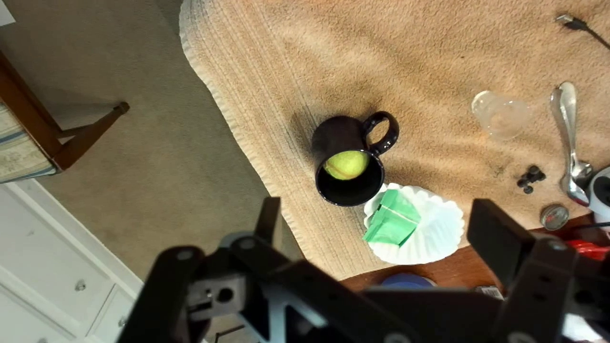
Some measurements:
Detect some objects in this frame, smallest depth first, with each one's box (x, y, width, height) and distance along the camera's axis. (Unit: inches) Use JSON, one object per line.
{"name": "black USB cable", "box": [556, 14, 54, 36], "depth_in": 16.0}
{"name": "black mug", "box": [312, 111, 87, 95], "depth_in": 16.8}
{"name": "tennis ball", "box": [324, 151, 46, 29], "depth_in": 16.8}
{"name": "tan towel", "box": [180, 0, 430, 278], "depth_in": 17.1}
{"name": "clear plastic object", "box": [471, 91, 60, 50], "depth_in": 18.0}
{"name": "green paper packet", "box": [363, 190, 58, 56], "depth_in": 20.2}
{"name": "metal spoon", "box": [559, 81, 34, 102], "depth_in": 20.6}
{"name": "metal spoon", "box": [550, 88, 39, 119], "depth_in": 20.7}
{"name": "wooden chair", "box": [0, 53, 129, 130], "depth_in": 33.6}
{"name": "white drawer cabinet", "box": [0, 180, 142, 163], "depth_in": 52.5}

